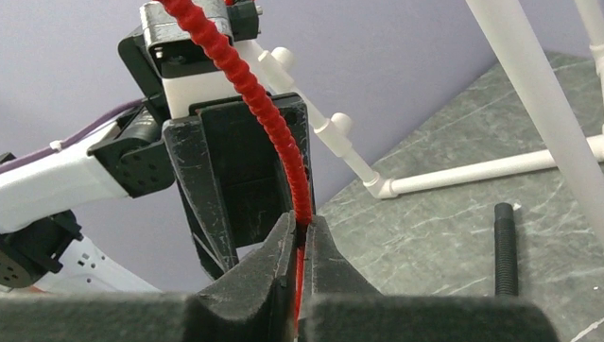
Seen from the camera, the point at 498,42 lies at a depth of 0.255 m.
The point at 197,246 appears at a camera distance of 0.263 m.
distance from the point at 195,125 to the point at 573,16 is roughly 0.662 m
